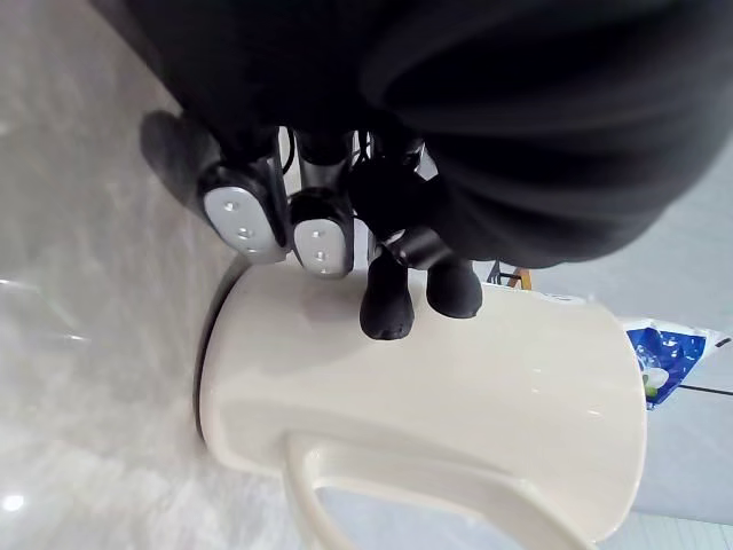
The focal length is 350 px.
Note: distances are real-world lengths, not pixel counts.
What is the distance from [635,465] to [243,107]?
13.5cm

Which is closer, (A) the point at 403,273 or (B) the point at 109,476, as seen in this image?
(B) the point at 109,476

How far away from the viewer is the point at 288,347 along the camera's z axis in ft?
0.336

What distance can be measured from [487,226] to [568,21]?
3.3cm

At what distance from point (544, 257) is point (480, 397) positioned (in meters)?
0.049

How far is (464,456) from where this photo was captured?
98 millimetres

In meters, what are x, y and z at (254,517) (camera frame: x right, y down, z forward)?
(-0.057, 0.109, 0.166)

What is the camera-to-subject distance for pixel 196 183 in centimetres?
8.5

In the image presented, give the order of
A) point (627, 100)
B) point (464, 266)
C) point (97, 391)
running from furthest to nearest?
point (464, 266) > point (97, 391) > point (627, 100)

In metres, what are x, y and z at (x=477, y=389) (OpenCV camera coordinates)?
(0.029, 0.029, 0.099)

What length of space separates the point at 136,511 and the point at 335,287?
74mm

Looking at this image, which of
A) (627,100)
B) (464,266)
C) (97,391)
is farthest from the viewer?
(464,266)

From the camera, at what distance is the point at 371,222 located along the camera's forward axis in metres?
0.089

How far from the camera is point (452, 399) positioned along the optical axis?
0.098 metres

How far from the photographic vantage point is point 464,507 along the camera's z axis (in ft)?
0.324

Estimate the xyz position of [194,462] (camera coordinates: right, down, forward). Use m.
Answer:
(-0.054, 0.052, 0.104)

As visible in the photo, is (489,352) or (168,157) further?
(489,352)

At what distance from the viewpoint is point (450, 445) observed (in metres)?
0.098

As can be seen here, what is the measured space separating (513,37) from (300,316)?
85 mm

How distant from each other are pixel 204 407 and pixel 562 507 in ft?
0.350

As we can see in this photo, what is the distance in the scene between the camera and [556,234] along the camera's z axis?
0.060 metres

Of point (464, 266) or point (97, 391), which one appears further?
point (464, 266)

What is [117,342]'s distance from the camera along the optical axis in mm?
66
